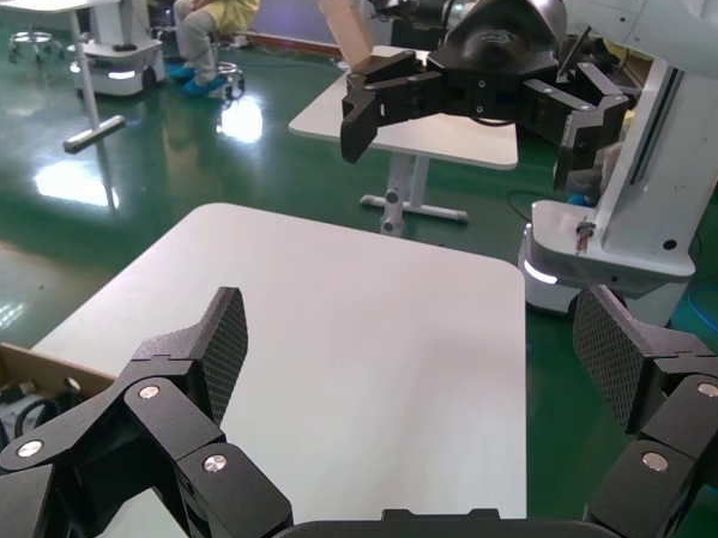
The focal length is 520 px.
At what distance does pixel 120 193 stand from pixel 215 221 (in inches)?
73.18

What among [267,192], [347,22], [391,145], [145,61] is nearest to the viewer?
[391,145]

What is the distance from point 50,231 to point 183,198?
58.1 cm

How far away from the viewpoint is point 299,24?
15.841 ft

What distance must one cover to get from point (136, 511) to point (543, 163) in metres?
3.211

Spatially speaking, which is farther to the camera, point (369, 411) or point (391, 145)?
point (391, 145)

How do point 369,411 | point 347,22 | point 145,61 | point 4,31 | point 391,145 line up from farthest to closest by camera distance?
1. point 4,31
2. point 145,61
3. point 347,22
4. point 391,145
5. point 369,411

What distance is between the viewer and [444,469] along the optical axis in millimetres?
539

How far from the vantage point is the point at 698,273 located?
2413 millimetres

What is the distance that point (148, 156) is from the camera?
2.881 metres

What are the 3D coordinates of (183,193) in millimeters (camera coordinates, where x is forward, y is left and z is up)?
(2567, 854, 369)

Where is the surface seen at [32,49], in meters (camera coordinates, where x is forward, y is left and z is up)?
(4.194, 2.602, 1.752)

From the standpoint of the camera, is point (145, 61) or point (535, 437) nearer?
point (535, 437)

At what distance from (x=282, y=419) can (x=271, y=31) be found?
16.494 ft

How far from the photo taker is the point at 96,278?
1966 mm

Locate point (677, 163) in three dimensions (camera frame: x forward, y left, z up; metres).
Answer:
(1.575, -0.984, 0.326)

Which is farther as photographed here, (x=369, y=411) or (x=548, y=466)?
(x=548, y=466)

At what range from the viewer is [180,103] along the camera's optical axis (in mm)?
3650

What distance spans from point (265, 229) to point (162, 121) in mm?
2799

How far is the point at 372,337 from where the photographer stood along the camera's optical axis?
2.295 feet

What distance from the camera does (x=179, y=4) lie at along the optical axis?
346.6 cm

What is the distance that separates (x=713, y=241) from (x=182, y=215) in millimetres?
2704

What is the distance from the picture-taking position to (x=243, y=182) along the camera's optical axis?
271.4 cm
